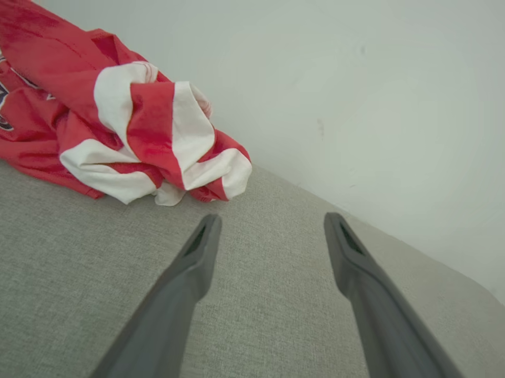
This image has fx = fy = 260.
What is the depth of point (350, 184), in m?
0.62
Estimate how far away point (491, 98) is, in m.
0.52
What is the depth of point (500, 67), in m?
0.48
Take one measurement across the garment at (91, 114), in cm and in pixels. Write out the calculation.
True size ≈ 12.8 cm
Edge pixels: (63, 185), (121, 42)
Apparent size = √((121 - 63)² + (185 - 42)²) = 154 px
